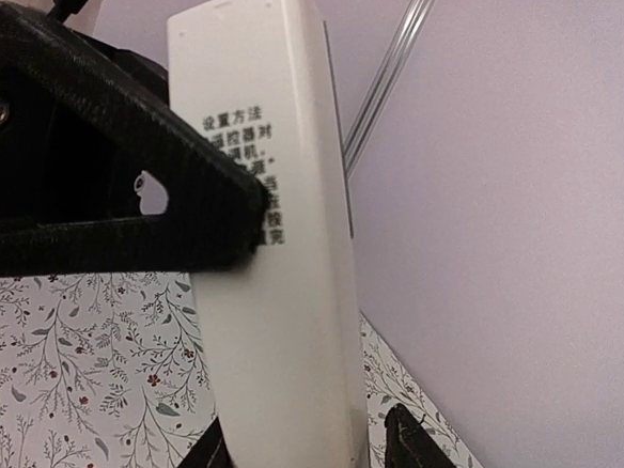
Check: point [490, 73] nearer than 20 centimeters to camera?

No

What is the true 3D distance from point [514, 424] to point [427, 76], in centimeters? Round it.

Just about 66 centimeters.

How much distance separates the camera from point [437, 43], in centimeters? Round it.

I'd estimate 62 centimeters.

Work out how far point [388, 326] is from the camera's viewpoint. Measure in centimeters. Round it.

Somewhere near 72 centimeters.

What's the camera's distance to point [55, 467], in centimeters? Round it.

Roughly 28 centimeters from the viewpoint.

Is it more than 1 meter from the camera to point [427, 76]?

No

